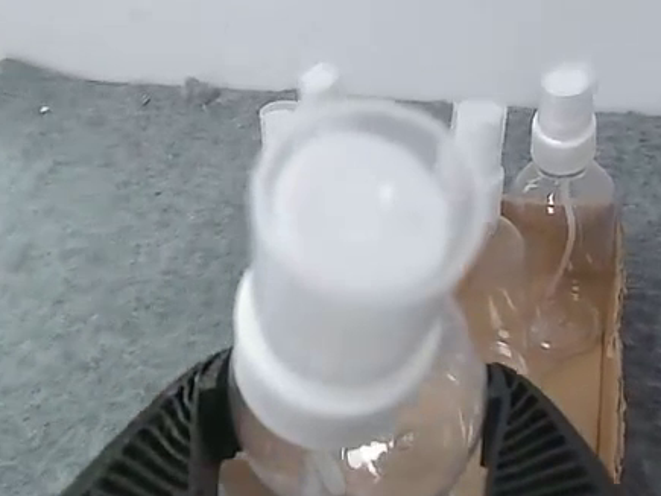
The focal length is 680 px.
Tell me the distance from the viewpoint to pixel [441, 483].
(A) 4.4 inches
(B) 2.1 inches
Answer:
A
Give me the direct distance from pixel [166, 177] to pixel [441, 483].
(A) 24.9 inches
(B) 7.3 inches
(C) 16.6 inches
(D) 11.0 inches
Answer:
C
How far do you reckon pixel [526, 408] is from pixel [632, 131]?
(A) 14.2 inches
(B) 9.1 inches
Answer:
A
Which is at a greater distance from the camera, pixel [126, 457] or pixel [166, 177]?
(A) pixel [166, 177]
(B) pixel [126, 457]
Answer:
A
